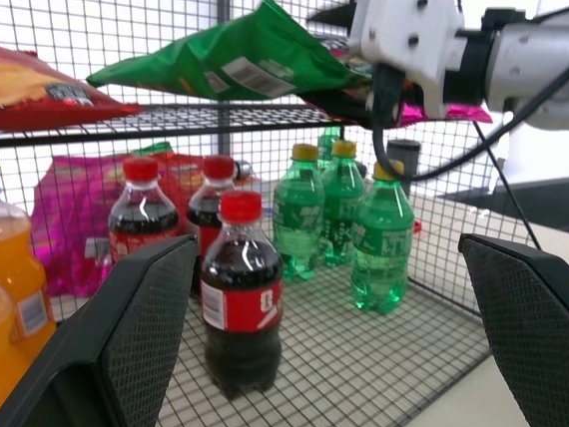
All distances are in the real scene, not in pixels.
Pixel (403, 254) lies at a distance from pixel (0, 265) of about 34 cm.
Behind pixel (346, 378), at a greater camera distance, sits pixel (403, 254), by 6 cm.
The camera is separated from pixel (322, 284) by 46 cm.
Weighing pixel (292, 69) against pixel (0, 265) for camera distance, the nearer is pixel (292, 69).
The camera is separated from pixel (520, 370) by 8 cm.
